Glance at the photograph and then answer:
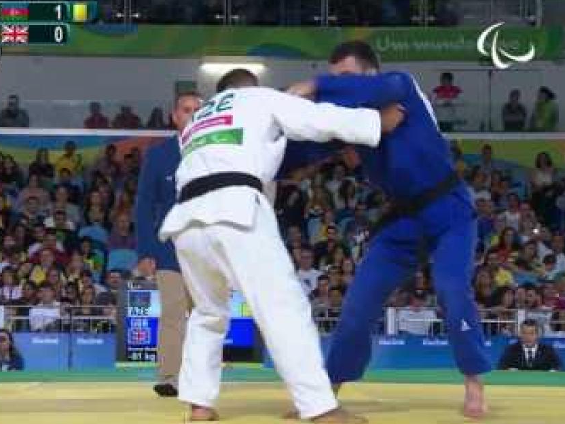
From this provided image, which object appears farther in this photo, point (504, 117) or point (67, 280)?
point (504, 117)

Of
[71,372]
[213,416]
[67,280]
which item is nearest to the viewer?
[213,416]

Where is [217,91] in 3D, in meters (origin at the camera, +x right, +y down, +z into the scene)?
(-0.30, -0.55, 7.35)

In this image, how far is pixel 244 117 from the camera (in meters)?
6.63

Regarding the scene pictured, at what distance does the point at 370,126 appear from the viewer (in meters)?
6.66

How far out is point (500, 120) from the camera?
24272mm

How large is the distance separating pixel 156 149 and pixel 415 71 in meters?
17.0

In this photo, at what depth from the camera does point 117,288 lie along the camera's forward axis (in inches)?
625

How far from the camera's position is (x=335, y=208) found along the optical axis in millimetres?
22067

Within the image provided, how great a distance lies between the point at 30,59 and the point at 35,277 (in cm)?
855

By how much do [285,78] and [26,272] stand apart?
859 cm

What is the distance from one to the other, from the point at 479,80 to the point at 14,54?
7.36 metres

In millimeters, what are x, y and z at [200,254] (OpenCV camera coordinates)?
(-340, 177, 6685)

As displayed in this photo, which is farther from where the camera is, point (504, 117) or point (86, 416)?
point (504, 117)

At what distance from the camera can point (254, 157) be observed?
6.61 metres

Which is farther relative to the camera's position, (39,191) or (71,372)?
(39,191)

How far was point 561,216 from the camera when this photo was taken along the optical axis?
881 inches

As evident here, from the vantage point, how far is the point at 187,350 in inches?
269

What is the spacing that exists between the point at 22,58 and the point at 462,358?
19.5m

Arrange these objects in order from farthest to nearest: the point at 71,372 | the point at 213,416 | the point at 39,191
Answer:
the point at 39,191 → the point at 71,372 → the point at 213,416

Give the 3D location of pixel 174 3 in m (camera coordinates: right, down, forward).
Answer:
(-1.70, -3.28, 25.30)

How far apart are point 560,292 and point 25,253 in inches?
260

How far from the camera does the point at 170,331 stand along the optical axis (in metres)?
8.82
